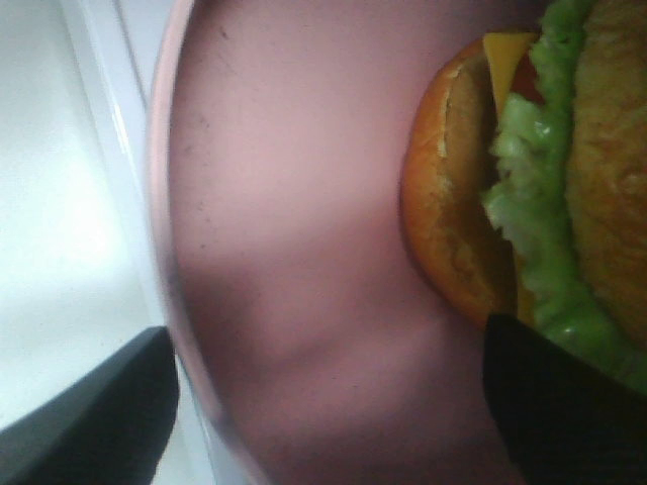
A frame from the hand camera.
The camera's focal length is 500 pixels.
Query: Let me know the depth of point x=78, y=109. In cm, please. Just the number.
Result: 16
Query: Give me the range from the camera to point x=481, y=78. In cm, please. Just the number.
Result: 16
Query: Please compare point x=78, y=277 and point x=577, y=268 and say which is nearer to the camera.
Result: point x=577, y=268
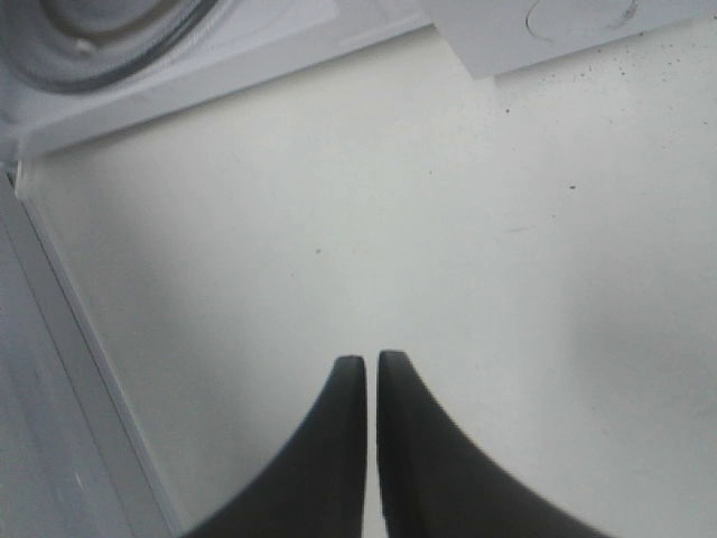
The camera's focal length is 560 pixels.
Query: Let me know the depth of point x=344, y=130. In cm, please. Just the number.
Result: 28
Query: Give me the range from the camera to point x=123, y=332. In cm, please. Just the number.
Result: 32
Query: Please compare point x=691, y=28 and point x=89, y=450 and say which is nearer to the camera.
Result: point x=691, y=28
